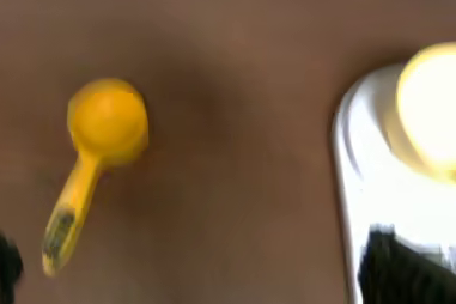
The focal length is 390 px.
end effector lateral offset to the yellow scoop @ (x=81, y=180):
Left by 3.6 inches
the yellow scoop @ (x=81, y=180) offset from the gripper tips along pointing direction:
7.7 inches
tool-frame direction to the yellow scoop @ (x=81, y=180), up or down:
Down
